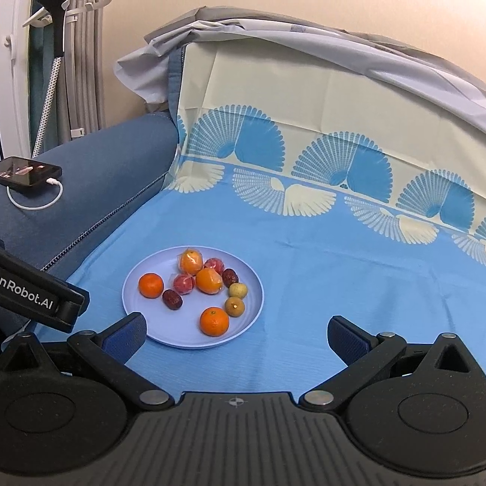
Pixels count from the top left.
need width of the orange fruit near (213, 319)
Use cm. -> Roughly 3.7 centimetres.
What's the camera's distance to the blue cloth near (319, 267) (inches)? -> Approximately 19.1 inches.
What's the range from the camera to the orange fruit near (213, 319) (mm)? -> It's 340 millimetres away.
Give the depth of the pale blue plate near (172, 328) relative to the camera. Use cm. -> The pale blue plate near (172, 328) sits about 35.1 centimetres away.
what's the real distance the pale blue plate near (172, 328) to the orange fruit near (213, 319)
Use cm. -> approx 6.0 centimetres
